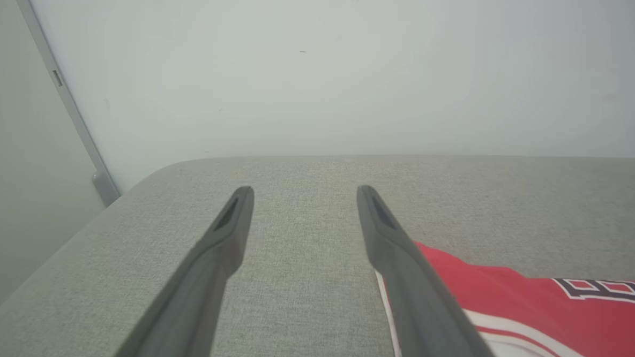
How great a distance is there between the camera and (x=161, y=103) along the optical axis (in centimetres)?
64.2

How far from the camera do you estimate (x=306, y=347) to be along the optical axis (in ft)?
0.646

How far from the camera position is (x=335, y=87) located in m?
0.580

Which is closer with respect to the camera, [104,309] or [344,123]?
[104,309]

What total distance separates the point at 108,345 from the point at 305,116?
52.5cm

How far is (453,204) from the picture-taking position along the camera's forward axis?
0.321m

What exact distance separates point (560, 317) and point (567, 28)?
1.879 ft

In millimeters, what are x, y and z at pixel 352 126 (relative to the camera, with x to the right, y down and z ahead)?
(84, -125, 621)

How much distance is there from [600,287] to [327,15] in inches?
21.84

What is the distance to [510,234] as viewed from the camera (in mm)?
273

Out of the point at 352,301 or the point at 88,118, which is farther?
the point at 88,118

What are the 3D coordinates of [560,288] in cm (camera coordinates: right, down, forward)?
(20.0, 9.1, 20.7)

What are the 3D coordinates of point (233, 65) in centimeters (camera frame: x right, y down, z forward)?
(-18.5, -25.3, 57.6)

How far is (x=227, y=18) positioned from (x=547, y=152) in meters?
0.786

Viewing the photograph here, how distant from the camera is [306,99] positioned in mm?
600

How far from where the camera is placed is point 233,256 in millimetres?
84

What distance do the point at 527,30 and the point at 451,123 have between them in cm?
21.9

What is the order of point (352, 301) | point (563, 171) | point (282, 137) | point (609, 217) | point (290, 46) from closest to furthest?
1. point (352, 301)
2. point (609, 217)
3. point (563, 171)
4. point (290, 46)
5. point (282, 137)

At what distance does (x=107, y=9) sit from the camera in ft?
1.755

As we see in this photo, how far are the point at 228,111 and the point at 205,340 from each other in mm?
636

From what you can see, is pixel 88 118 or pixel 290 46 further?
pixel 88 118

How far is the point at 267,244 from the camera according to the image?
0.933ft

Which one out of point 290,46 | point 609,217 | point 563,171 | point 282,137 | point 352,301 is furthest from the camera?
point 282,137
